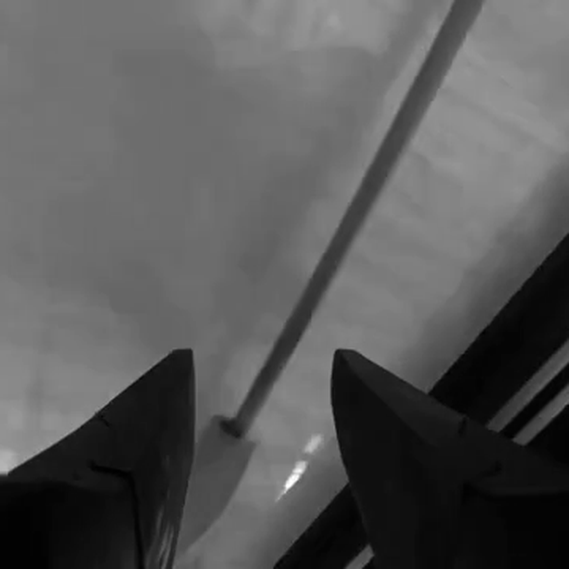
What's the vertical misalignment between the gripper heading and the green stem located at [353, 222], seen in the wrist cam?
3.2 centimeters up.
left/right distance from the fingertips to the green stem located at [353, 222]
Maybe 1.7 centimeters to the right.
